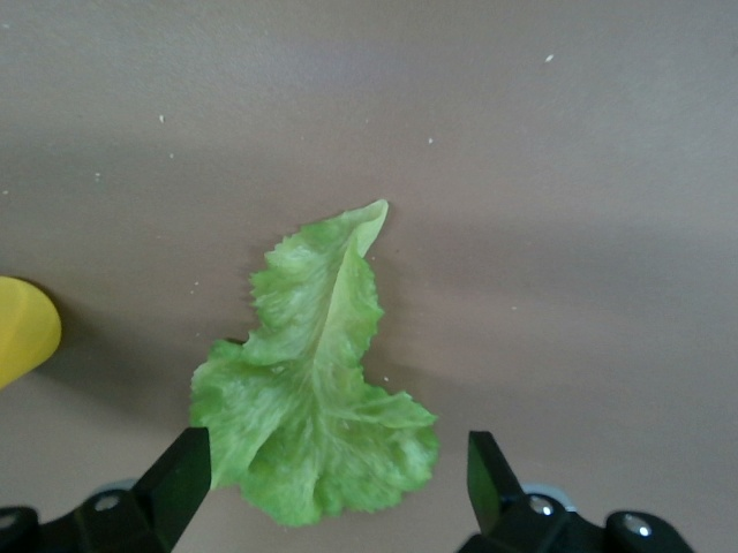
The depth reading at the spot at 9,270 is 21 centimetres.
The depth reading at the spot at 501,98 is 18 centimetres.
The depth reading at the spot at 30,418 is 24 centimetres.
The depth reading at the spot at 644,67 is 18 centimetres.
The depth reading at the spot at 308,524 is 25 centimetres.
